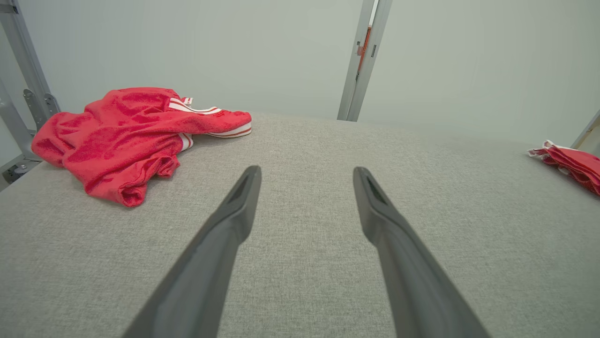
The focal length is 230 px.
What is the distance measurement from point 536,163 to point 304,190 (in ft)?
1.659

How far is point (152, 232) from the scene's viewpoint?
0.207m

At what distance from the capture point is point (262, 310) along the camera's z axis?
170mm

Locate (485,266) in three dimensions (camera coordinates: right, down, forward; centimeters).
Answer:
(18.5, 10.5, 22.0)

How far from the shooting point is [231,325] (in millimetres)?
161

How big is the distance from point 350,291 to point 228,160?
0.688 feet

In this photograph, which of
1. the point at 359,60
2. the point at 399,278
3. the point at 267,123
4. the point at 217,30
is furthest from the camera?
the point at 359,60

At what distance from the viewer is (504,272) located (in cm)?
21.8

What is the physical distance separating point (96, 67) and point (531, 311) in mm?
1066

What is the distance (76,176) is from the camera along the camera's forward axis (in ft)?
0.742

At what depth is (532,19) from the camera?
65.1 cm

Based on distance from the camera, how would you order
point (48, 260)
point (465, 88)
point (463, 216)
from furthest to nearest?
point (465, 88)
point (463, 216)
point (48, 260)

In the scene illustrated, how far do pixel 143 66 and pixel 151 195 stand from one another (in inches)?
25.41

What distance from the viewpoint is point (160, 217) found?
0.221 meters

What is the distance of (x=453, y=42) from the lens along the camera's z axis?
0.686 metres

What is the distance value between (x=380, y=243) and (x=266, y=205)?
0.603ft

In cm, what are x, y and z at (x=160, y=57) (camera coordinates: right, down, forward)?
(-42.2, -31.3, 68.1)

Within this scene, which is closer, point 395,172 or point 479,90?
point 395,172

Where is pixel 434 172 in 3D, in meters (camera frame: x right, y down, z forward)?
(0.202, 0.018, 0.339)

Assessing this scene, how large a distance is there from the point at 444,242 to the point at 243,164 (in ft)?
0.819

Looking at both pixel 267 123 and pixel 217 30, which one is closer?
pixel 267 123

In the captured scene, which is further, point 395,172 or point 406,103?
point 406,103

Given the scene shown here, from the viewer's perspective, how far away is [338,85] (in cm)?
74.7
